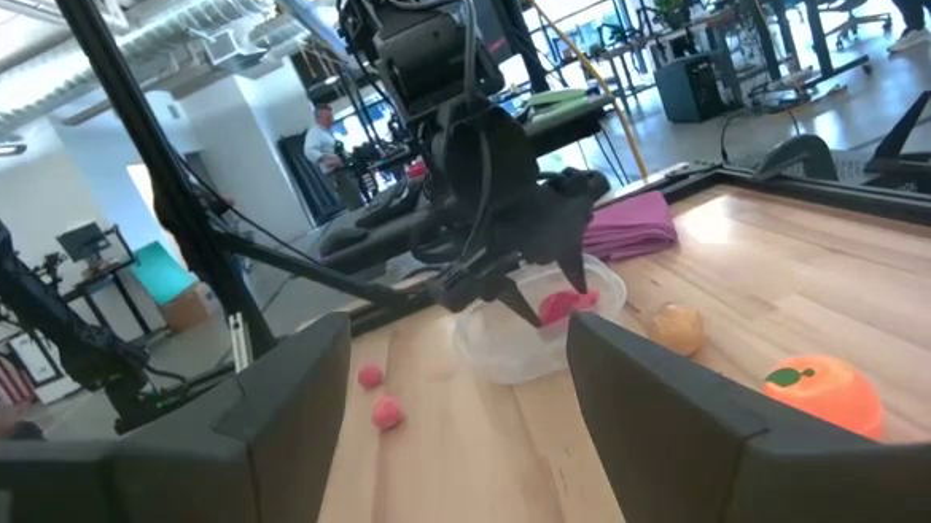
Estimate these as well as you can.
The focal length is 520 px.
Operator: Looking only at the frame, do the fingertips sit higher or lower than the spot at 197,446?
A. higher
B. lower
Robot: A
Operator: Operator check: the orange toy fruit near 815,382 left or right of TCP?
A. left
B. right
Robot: B
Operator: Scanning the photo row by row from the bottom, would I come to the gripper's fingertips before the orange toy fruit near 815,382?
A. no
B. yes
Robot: A
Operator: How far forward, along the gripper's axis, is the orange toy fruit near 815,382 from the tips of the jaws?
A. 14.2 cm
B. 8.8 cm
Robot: A
